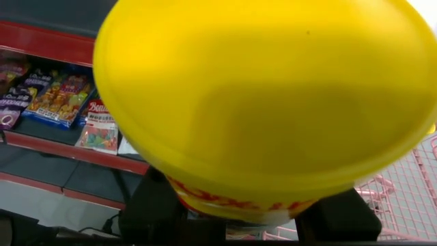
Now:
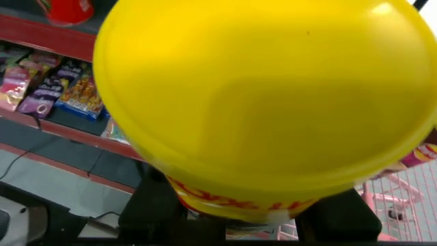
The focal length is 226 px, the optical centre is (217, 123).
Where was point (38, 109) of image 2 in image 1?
[2, 120]
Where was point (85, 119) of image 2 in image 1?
[57, 128]
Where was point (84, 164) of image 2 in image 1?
[57, 179]
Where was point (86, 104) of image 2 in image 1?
[57, 113]
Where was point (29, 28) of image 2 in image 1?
out of view
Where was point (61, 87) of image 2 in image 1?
[28, 96]
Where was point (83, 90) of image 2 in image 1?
[54, 98]
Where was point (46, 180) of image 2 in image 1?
[12, 200]
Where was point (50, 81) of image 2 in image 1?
[16, 91]
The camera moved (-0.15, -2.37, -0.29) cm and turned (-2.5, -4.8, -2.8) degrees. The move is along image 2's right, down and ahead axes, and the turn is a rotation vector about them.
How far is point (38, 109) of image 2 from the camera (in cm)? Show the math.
Same point in image 1: (2, 120)
Lens distortion: small
Corrected for the turn = (2, 120) rotated by (2.5, 4.8, 2.8) degrees = (36, 101)
Parallax in y = 101 - 109 = -8 px, too small to triangulate
Depth ≈ 73.8 cm
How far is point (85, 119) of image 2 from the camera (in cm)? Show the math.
Same point in image 1: (57, 128)
Lens distortion: small
Corrected for the turn = (57, 128) rotated by (2.5, 4.8, 2.8) degrees = (84, 111)
Parallax in y = 111 - 119 = -8 px, too small to triangulate
Depth ≈ 72.6 cm
